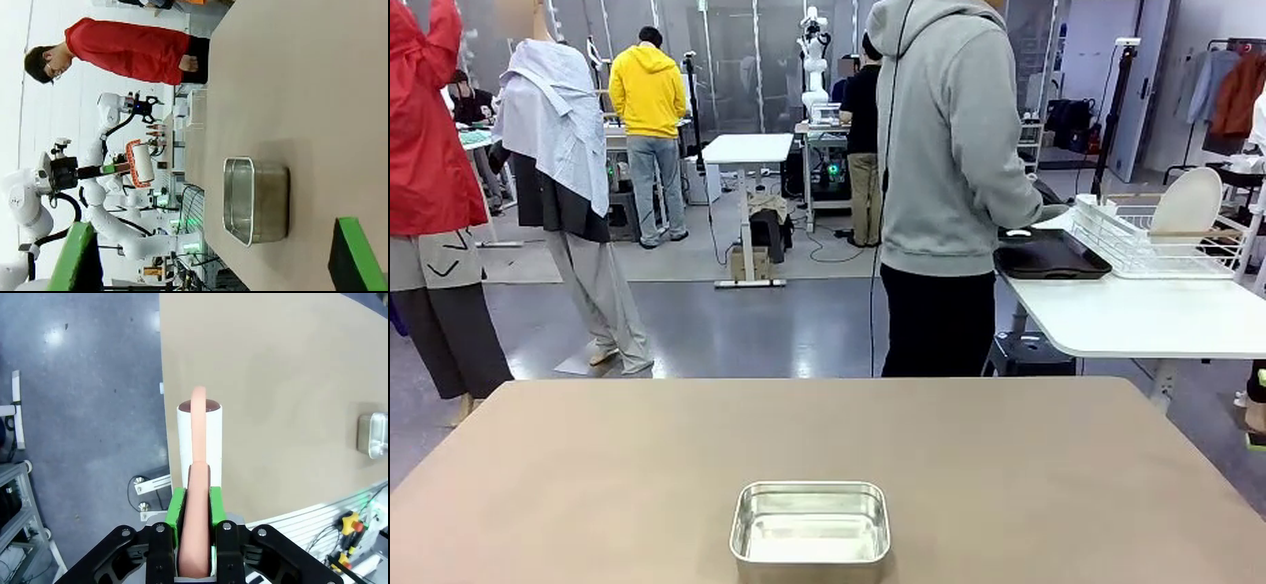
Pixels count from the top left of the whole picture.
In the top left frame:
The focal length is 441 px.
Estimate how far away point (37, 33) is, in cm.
457.9
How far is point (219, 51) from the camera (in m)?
1.14
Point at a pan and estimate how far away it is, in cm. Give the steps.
Pixel: (256, 200)
Edge pixels: (256, 159), (256, 244)
Size in pixels = 244 − 159 = 85 px
Real size ≈ 11.4 cm
Depth = focal length × real size / size in pixels = 441 × 11.4 / 85 = 59.1 cm
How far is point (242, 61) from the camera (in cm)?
89.2
